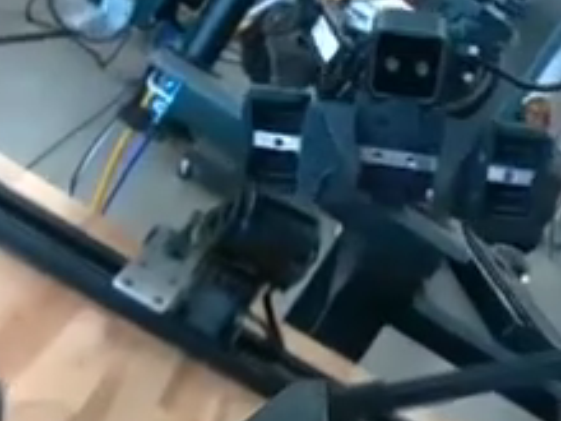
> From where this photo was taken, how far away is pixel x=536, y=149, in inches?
19.7 in
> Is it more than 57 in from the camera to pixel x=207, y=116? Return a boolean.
false
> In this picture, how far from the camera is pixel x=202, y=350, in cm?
76.3 cm
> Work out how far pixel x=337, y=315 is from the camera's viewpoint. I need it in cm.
100.2 cm
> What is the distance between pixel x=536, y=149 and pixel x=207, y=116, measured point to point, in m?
0.608 m
